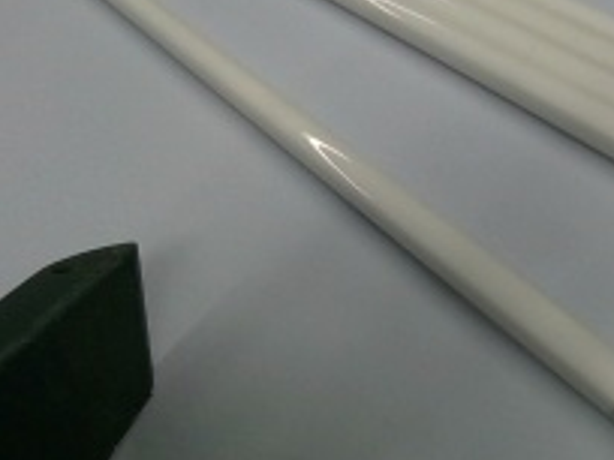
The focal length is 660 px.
- How far are point (383, 410) and the single white chopstick located at (465, 263) from each other?
(a) 2.7 cm
(b) 5.9 cm
- (a) 2.7 cm
- Quick one: depth of the single white chopstick located at (465, 263)?
(a) 10.5 cm
(b) 22.2 cm
- (a) 10.5 cm
- What's the spatial distance between point (155, 404) and point (359, 425)?
(a) 3.0 cm
(b) 0.7 cm
(c) 1.5 cm
(d) 0.3 cm
- (a) 3.0 cm
- From the camera's point of view, is point (359, 425) or point (127, 160) farther away?
(a) point (127, 160)
(b) point (359, 425)
- (a) point (127, 160)
- Report the depth value at point (185, 245).
(a) 5.4 cm
(b) 23.2 cm
(c) 11.2 cm
- (c) 11.2 cm
- From the camera, how far is point (440, 248)?
(a) 10.6 cm
(b) 27.7 cm
(c) 17.1 cm
(d) 6.6 cm
- (a) 10.6 cm
- Give me the range from the camera to point (260, 425).
(a) 19.2 cm
(b) 4.9 cm
(c) 9.7 cm
- (c) 9.7 cm
